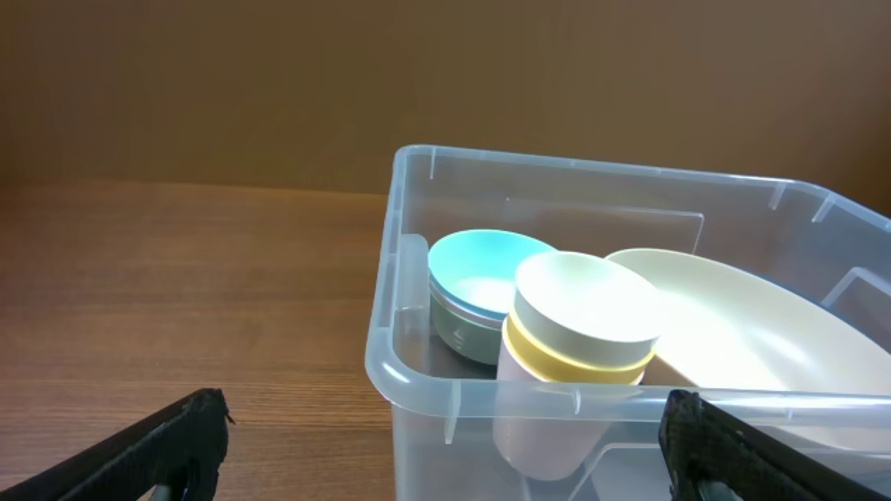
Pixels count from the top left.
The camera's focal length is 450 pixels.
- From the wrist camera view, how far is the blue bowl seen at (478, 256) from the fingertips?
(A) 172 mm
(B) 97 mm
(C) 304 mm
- (C) 304 mm
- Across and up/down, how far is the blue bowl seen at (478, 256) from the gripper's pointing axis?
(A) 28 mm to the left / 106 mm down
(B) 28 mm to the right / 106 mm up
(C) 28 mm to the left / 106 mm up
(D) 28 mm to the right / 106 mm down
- (D) 28 mm to the right / 106 mm down
